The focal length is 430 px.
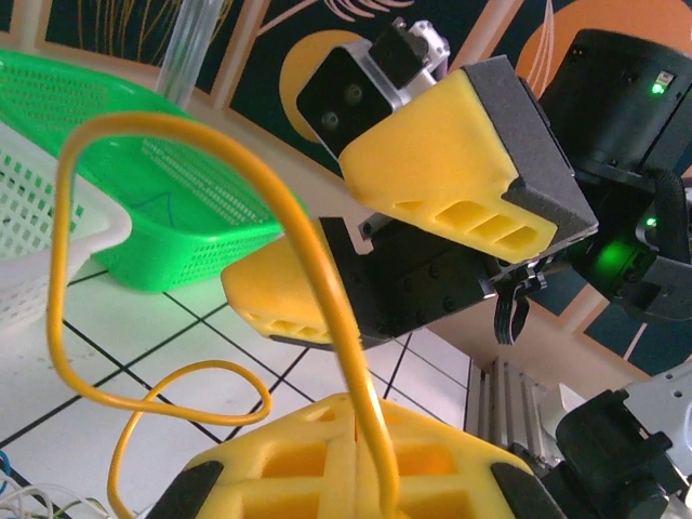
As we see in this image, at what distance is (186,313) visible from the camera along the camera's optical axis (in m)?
0.42

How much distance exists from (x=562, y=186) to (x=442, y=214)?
0.03 metres

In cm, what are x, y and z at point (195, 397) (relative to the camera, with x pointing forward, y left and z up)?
(34.7, 12.1, -11.0)

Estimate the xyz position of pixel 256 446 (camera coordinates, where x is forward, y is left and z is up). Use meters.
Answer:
(0.069, 0.014, -0.030)

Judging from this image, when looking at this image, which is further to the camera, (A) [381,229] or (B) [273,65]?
(B) [273,65]

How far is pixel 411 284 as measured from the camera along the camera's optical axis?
190 mm

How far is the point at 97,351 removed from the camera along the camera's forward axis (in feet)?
1.10

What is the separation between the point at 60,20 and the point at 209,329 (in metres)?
0.46

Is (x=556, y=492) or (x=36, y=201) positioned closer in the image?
(x=36, y=201)

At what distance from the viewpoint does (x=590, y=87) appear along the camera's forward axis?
0.18m

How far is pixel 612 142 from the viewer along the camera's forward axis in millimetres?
181

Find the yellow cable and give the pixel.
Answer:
(162, 121)

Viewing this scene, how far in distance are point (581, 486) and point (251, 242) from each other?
15.21 inches

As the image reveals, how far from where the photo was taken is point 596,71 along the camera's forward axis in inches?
7.07

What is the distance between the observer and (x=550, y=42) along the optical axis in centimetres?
58.1

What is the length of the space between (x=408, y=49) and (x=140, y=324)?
0.33 metres

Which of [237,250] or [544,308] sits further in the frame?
[544,308]

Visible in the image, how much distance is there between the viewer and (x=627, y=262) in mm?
213
